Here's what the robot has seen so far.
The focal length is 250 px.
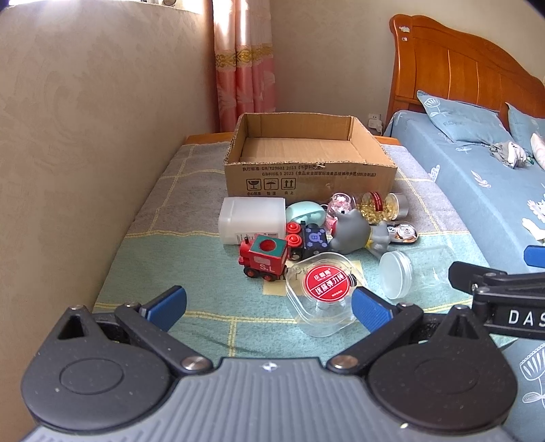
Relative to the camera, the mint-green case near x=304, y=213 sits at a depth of 13.7in.
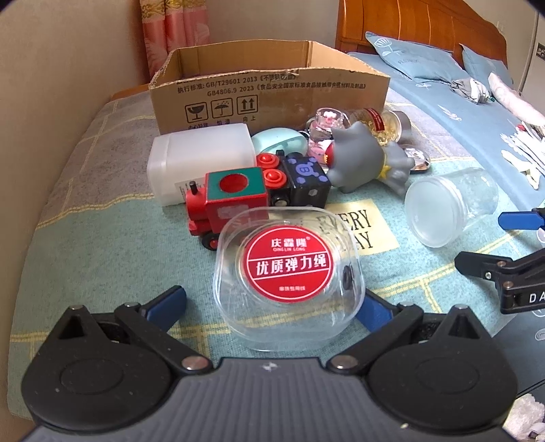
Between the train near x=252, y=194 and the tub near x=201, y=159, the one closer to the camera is the train.
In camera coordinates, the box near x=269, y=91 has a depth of 8.5in.
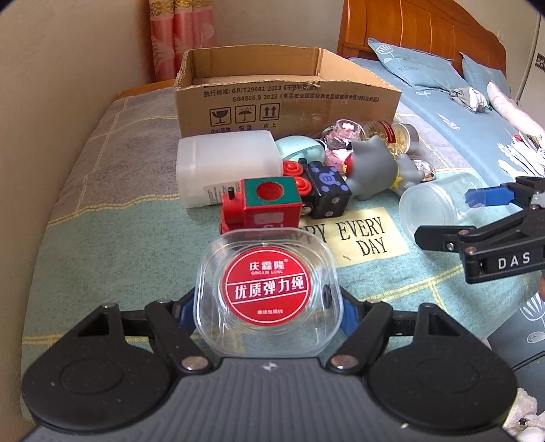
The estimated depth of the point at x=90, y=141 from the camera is 11.1in.
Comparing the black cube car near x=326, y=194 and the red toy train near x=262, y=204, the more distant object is the black cube car.
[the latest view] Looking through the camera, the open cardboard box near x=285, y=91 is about 8.7in away.
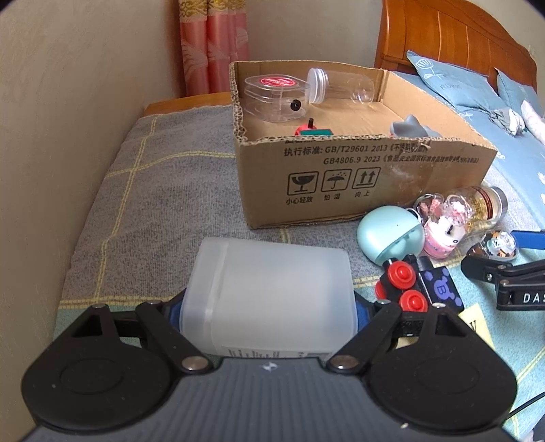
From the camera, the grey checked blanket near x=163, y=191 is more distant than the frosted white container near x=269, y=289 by 4.3in.
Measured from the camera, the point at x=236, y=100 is 7.5in away.
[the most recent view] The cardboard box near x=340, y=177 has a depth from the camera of 6.6in.
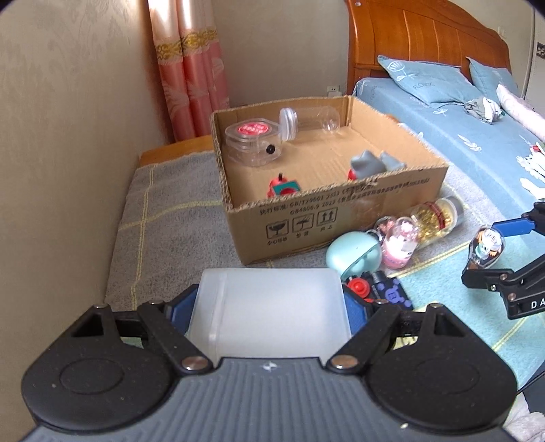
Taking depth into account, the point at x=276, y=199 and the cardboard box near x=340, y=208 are 2.6in apart.
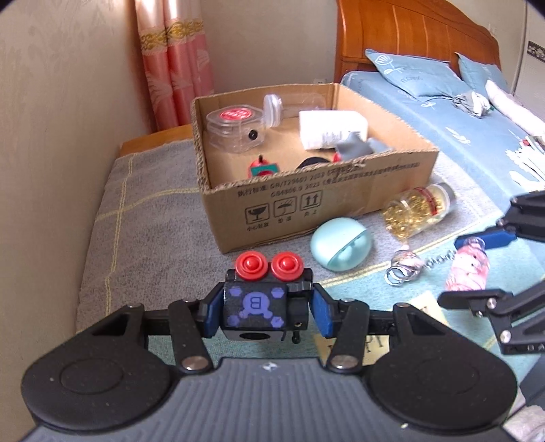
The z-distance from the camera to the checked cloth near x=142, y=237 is 9.9in.
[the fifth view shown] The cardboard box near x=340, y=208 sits 9.1in from the camera.
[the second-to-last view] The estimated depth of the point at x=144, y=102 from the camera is 20.2in.
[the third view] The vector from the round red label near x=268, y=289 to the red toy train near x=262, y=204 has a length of 2.2in.
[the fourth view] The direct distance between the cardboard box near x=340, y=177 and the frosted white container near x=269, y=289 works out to 3.8in.
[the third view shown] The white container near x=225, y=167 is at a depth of 7.4in.
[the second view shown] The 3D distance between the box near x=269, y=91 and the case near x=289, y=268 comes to 7.0in.
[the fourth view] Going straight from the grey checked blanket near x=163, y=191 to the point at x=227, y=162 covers 2.8in.
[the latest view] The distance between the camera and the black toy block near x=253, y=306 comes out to 5.0in.
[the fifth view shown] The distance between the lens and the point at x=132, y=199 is 13.5in.
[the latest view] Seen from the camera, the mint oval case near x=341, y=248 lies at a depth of 8.5in.
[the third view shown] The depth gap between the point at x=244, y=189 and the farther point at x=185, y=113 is 2.0in.
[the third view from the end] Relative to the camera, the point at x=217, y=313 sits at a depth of 4.1in.
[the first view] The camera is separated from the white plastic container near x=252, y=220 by 12.3in.
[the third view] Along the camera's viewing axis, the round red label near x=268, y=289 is 4.7in out.
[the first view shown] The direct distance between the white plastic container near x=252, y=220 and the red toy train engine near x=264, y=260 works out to 2.6in.
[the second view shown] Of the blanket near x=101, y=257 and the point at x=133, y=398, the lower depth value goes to the point at x=133, y=398.
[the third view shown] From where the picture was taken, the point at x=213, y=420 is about 1.6in away.
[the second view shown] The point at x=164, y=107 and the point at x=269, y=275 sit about 7.2in from each other.
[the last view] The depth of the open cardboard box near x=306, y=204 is 8.7in.
